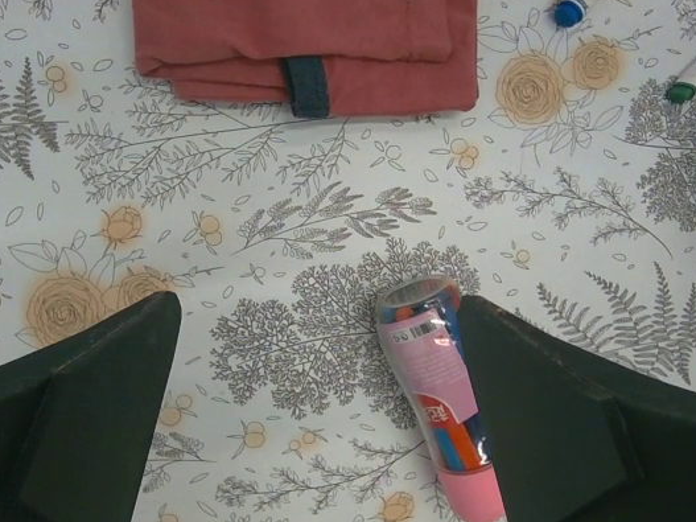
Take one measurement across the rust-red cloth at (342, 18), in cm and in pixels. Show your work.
Real size ≈ 17.1 cm
Opposite edges: (134, 18), (476, 18)
Size in pixels = 476 − 134 = 342 px
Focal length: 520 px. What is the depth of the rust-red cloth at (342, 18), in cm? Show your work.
Distance = focal length × real size / size in pixels = 520 × 17.1 / 342 = 26.0 cm
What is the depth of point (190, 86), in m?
0.258
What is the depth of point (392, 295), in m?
0.265
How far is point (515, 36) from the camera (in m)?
0.283
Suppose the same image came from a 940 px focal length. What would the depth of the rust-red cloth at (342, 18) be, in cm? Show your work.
Distance = focal length × real size / size in pixels = 940 × 17.1 / 342 = 47.0 cm
